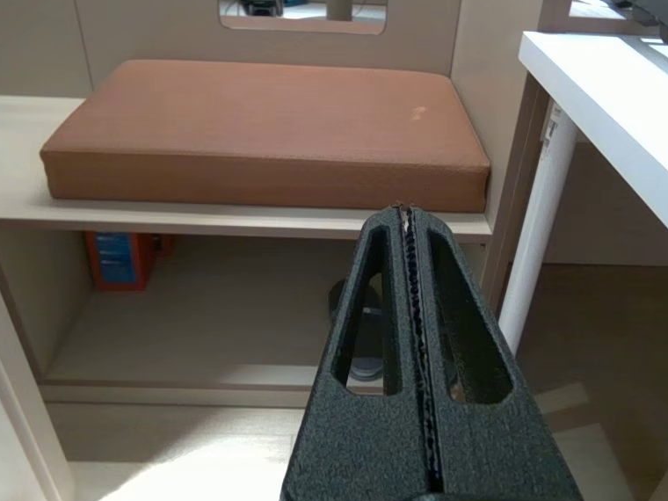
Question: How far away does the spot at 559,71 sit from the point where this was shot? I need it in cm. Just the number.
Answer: 59.5

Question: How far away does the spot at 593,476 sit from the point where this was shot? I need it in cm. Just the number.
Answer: 101.8

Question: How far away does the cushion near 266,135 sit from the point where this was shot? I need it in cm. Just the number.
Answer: 93.8

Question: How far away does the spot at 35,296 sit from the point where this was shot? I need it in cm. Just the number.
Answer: 106.5

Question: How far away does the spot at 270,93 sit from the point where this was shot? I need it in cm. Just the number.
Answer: 108.4

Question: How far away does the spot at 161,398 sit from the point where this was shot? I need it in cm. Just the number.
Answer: 111.7

